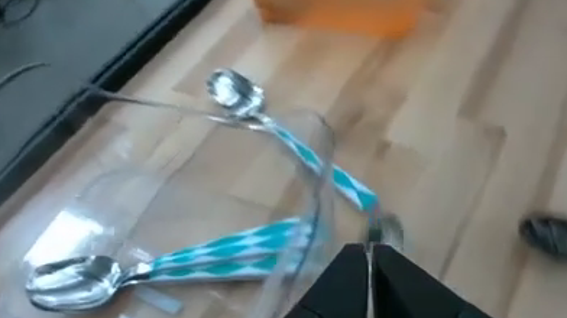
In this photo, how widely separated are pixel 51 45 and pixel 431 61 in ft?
7.47

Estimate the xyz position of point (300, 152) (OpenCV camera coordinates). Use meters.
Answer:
(0.014, -0.005, 0.373)

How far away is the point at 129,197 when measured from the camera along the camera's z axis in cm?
39.7

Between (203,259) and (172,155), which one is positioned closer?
(203,259)

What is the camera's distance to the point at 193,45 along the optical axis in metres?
0.52

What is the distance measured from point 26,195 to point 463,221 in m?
0.36

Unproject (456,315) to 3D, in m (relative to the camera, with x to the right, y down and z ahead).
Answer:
(0.026, 0.024, 0.067)

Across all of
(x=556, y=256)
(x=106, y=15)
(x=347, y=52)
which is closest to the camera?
(x=556, y=256)

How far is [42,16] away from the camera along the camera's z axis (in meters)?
2.50

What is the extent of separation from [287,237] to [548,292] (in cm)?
17.0

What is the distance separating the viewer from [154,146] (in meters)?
0.43

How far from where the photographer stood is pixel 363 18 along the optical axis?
0.46 meters

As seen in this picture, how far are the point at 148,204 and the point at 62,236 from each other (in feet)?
0.23

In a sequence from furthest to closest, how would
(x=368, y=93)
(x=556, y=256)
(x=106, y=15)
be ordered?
(x=106, y=15) → (x=368, y=93) → (x=556, y=256)

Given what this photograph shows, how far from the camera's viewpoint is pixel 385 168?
0.36 metres

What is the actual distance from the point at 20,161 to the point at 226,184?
0.20 metres

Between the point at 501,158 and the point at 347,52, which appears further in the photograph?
the point at 347,52

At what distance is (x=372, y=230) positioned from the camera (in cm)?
32.7

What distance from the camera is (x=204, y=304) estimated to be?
321 mm

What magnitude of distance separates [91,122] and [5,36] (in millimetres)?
2363

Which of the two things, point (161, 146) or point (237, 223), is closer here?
point (237, 223)

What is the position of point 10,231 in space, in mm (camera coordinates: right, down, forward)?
(-223, 61, 402)

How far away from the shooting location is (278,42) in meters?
0.49
